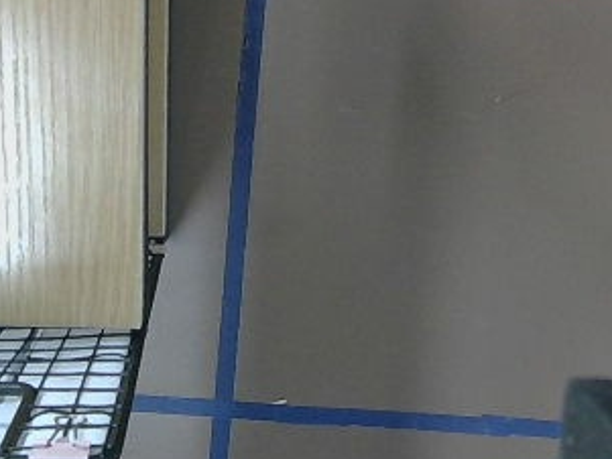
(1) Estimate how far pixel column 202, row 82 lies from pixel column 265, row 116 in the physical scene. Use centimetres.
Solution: around 3.6 cm
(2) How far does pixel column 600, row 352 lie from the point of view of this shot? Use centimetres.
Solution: around 51.5 cm
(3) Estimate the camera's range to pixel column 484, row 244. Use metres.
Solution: around 0.499 m
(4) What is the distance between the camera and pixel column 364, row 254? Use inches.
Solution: around 19.4 in
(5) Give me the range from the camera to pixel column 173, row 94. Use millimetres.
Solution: around 464 mm
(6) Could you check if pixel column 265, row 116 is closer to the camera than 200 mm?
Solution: nope
